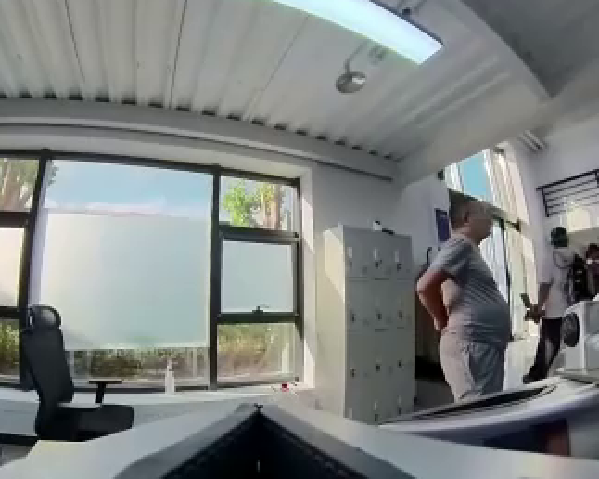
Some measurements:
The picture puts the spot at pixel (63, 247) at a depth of 188 cm.
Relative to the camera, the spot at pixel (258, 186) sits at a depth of 292 cm.
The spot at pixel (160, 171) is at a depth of 245 cm.
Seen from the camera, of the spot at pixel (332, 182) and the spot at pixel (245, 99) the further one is the spot at pixel (332, 182).
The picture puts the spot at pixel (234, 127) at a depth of 244 cm.
